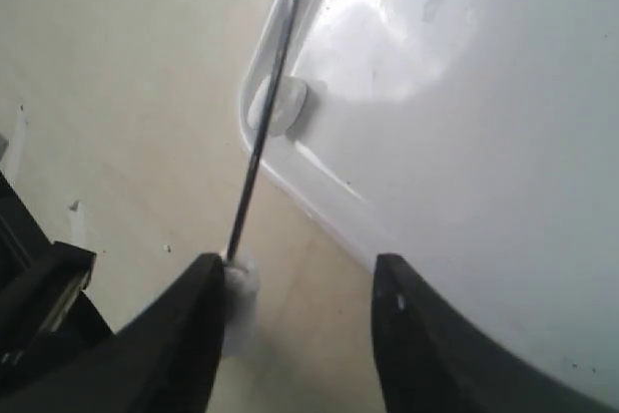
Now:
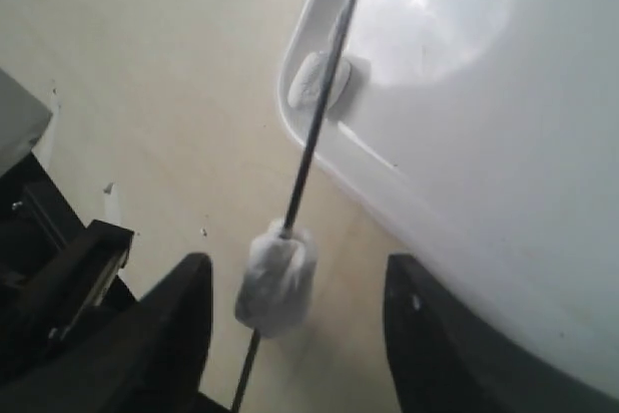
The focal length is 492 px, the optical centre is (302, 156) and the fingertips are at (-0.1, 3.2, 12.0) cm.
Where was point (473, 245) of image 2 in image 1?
[421, 261]
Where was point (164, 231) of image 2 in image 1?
[130, 248]
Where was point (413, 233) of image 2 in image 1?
[366, 250]
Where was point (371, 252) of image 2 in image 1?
[328, 269]
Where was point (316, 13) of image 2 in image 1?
[273, 37]
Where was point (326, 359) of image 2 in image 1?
[285, 376]
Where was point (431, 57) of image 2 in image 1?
[382, 81]
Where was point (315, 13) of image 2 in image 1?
[272, 37]
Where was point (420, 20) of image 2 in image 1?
[371, 45]
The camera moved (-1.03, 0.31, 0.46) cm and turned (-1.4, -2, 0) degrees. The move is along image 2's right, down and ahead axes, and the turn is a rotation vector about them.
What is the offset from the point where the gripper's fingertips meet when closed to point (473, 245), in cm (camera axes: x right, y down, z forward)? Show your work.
Same point in image 1: (421, 261)
Lens distortion: small
With the camera's turn undone = (421, 261) rotated by (1.4, 2, 0) degrees = (439, 249)
Disparity in x = 439 - 473 = -34 px
Pixels from centre = 439 - 302 = 137 px
Depth = (focal length * move right - pixels from centre * move ahead) / disparity = (492 * (-1.03) - 137 * 0.46) / (-34) = (-506.76 - 63.02) / (-34) = -569.78 / (-34) = 16.8 cm
Right of the camera = (x - centre x) * depth / focal length = (473 - 302) * 16.8 / 492 = 5.8 cm
Down from the camera = (y - centre y) * depth / focal length = (245 - 156) * 16.8 / 492 = 3.0 cm
From the fingertips = (right, down, depth) - fingertips = (5.8, 3.0, 16.8) - (-0.1, 3.2, 12.0) = (5.9, -0.2, 4.8) cm
Would the fingertips close on that exact spot? no
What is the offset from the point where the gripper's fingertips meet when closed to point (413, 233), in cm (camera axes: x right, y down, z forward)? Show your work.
Same point in image 1: (366, 250)
Lens distortion: small
With the camera's turn undone = (366, 250) rotated by (1.4, 2, 0) degrees = (383, 238)
Disparity in x = 383 - 413 = -30 px
Pixels from centre = 383 - 302 = 81 px
Depth = (focal length * move right - pixels from centre * move ahead) / disparity = (492 * (-1.03) - 81 * 0.46) / (-30) = (-506.76 - 37.26) / (-30) = -544.02 / (-30) = 18.1 cm
Right of the camera = (x - centre x) * depth / focal length = (413 - 302) * 18.1 / 492 = 4.1 cm
Down from the camera = (y - centre y) * depth / focal length = (233 - 156) * 18.1 / 492 = 2.8 cm
From the fingertips = (right, down, depth) - fingertips = (4.1, 2.8, 18.1) - (-0.1, 3.2, 12.0) = (4.2, -0.4, 6.1) cm
Would the fingertips close on that exact spot? no
